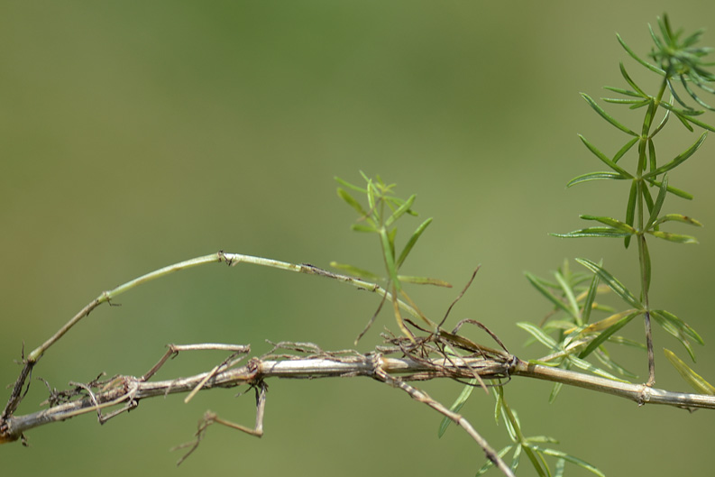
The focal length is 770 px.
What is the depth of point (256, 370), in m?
0.089
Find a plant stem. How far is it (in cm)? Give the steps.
Location: (642, 221)
Edges: (647, 383), (666, 75)
Span in pixels = √((666 - 647)² + (383 - 75)²) = 309 px
Actual span ≈ 3.7 cm
Depth = focal length · actual span / span in pixels = 770 · 3.7 / 309 = 9.2 cm
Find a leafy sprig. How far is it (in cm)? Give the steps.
Location: (649, 175)
Edges: (649, 383), (665, 15)
Span in pixels = √((665 - 649)² + (383 - 15)²) = 368 px
Actual span ≈ 4.4 cm
Depth = focal length · actual span / span in pixels = 770 · 4.4 / 368 = 9.2 cm
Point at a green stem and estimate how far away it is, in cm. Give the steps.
Location: (162, 273)
Edges: (29, 353), (382, 288)
Span in pixels = √((382 - 29)² + (353 - 288)²) = 359 px
Actual span ≈ 4.3 cm
Depth = focal length · actual span / span in pixels = 770 · 4.3 / 359 = 9.2 cm
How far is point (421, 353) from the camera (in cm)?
9.2
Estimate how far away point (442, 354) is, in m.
0.090
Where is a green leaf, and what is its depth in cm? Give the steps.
Location: (593, 233)
Edges: (550, 234), (632, 233)
Span in pixels = √((632 - 550)² + (234 - 233)²) = 82 px
Actual span ≈ 1.0 cm
Depth = focal length · actual span / span in pixels = 770 · 1.0 / 82 = 9.4 cm
